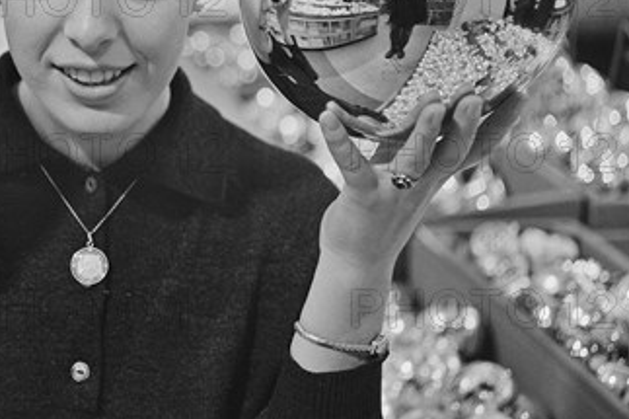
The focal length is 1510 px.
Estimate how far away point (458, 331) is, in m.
1.925
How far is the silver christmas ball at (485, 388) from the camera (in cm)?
179.3
